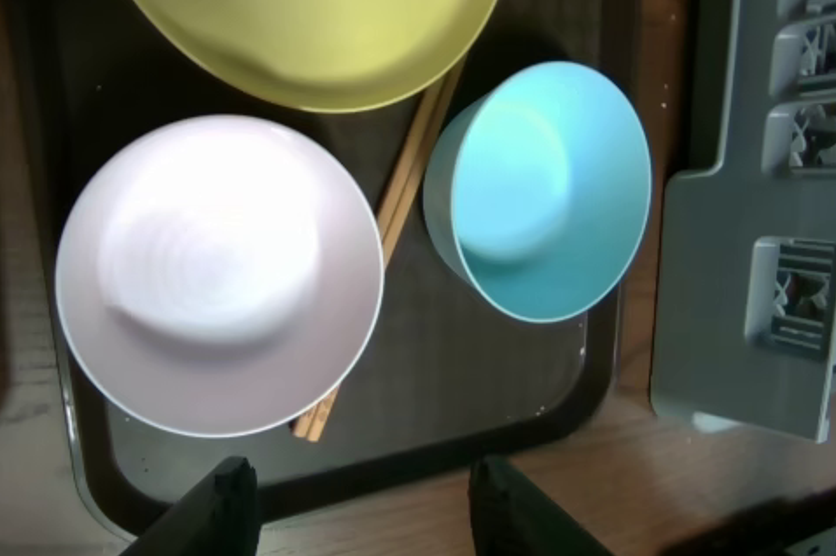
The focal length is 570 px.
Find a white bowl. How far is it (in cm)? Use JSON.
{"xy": [221, 257], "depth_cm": 24.8}
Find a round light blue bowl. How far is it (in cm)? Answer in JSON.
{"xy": [539, 163], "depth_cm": 31.0}
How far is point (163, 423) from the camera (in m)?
0.21
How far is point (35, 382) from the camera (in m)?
0.23
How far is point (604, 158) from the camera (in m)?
0.29
